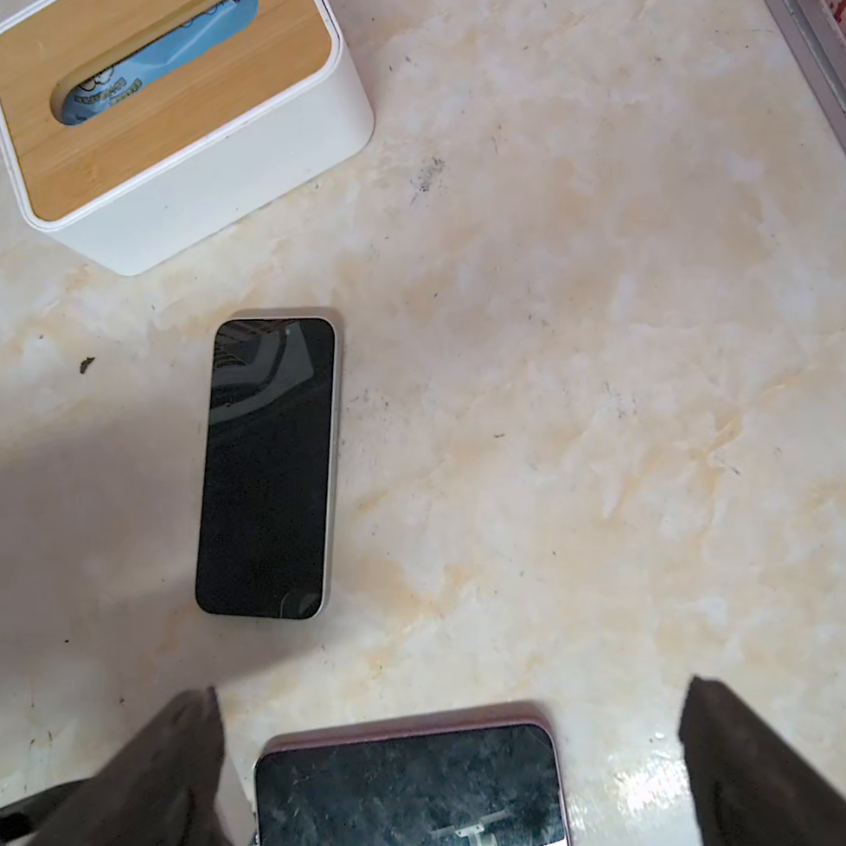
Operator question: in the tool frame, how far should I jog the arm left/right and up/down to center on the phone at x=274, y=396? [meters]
0.095 meters to the left and 0.048 meters down.
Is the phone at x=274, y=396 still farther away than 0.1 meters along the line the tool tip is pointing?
Yes.
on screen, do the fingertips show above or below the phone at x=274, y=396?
Below.
